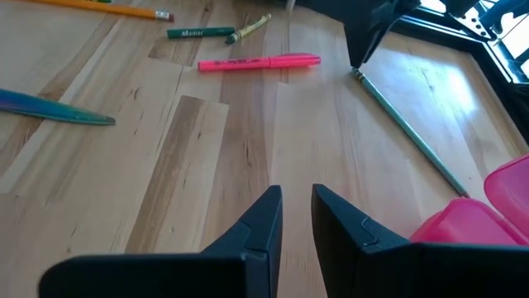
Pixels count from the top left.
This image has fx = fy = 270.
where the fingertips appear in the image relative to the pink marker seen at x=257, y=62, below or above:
below
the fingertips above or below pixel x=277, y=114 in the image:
below
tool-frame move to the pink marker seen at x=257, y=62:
1 in to the left; 2 in up; 8 in forward
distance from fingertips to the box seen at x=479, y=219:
7 in
